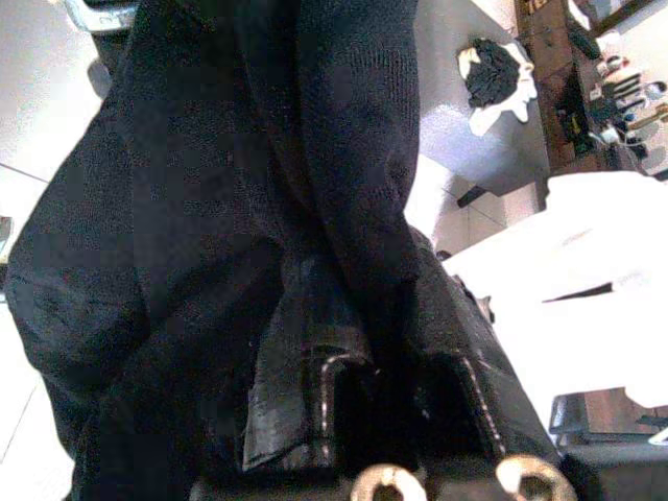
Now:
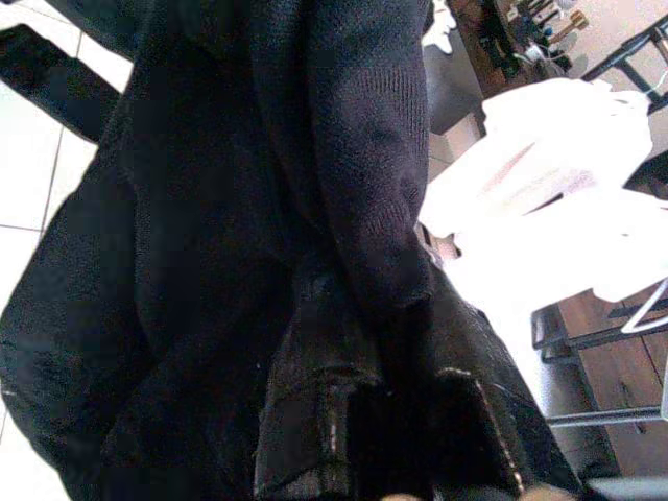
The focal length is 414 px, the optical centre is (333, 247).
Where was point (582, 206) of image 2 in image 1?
[629, 303]
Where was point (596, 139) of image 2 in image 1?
[657, 238]
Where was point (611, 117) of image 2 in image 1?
out of view
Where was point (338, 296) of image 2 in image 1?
on the gripper
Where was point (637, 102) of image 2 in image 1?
out of view
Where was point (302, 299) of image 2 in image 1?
on the gripper
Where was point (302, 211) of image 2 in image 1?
on the gripper
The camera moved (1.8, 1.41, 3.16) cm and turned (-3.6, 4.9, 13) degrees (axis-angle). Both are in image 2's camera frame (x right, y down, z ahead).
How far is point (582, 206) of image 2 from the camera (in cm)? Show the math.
Match in image 1: (629, 303)
Lens distortion: small
Without the rotation = (629, 303) rotated by (3.6, -4.9, -13) degrees = (580, 214)
Disparity in y = 214 - 206 = 8 px, too small to triangulate
Estimated depth ~ 74.6 cm
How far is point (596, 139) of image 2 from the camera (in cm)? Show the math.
Match in image 1: (657, 238)
Lens distortion: small
Without the rotation = (657, 238) rotated by (3.6, -4.9, -13) degrees = (594, 148)
Disparity in y = 148 - 139 = 9 px, too small to triangulate
Estimated depth ~ 90.2 cm
